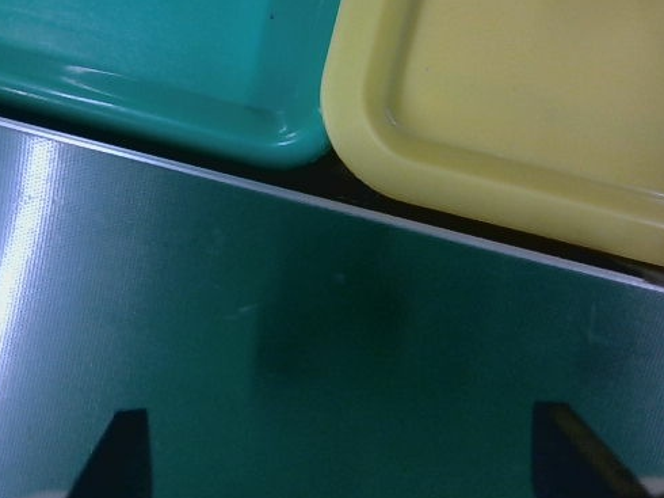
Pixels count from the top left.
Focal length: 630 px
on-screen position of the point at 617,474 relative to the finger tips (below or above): Below.
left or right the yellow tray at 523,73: Right.
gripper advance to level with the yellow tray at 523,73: 85 mm.
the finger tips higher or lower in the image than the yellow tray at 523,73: Lower.
